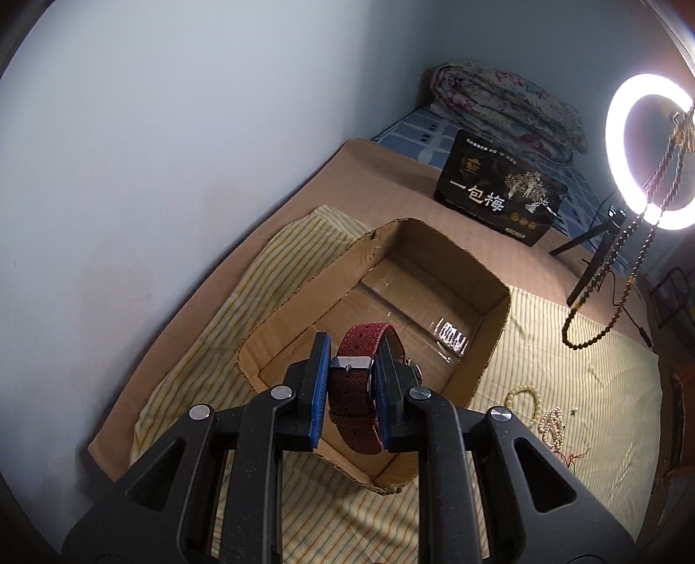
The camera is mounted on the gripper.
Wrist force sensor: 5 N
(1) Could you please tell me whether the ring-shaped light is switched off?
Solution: No, the ring-shaped light is glowing brightly.
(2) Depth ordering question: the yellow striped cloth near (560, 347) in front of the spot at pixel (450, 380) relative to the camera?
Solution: No
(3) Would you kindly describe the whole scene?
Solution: A black gripper holds a dark red strap with a metal buckle over an open cardboard box, which rests on a striped cloth. Beaded jewelry lies to the right of the box, and a longer string of dark beads hangs near a lit ring light. A black box with Chinese characters and a folded floral quilt are in the background, beside a pale wall.
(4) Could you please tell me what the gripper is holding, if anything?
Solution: A dark red watch or strap
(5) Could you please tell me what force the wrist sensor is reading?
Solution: 5 N
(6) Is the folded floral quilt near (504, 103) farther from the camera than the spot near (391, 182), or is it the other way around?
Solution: folded floral quilt
